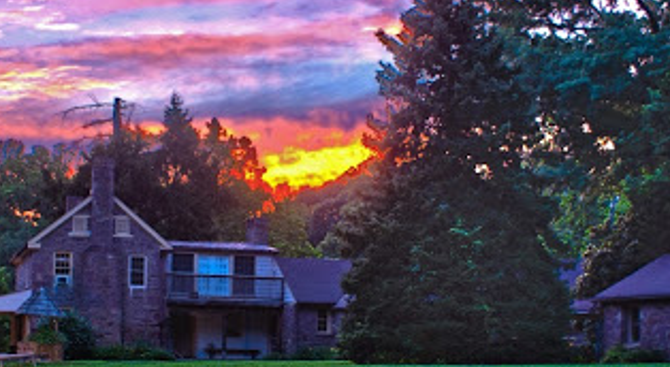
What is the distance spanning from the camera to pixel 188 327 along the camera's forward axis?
143 feet

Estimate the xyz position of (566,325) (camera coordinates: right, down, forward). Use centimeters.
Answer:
(708, 438, 2957)

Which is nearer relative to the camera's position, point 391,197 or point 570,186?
point 391,197

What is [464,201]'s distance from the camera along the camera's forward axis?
98.8ft

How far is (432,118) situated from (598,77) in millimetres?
8138

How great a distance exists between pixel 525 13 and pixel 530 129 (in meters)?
7.78

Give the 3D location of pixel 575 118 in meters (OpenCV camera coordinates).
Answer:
(9.10, -2.45, 37.10)

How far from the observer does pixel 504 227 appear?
97.8 feet

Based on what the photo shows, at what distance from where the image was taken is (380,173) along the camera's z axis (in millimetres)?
31209

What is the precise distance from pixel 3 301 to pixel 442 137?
61.6 feet

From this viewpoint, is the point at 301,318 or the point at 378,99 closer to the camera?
the point at 378,99

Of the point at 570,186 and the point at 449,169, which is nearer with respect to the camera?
the point at 449,169

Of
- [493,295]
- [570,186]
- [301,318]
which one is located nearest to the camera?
[493,295]

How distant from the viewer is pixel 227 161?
2726 inches

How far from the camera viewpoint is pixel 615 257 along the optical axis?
37315 millimetres

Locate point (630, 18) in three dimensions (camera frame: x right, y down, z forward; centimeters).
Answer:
(1082, -605, 3615)

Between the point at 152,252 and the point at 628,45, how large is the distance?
21083 millimetres

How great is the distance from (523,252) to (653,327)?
16.1ft

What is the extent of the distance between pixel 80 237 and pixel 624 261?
22114 millimetres

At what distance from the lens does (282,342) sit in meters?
42.9

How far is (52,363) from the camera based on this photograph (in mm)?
26744

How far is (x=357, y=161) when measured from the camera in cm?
4459

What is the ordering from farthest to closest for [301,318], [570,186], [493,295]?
[301,318] → [570,186] → [493,295]
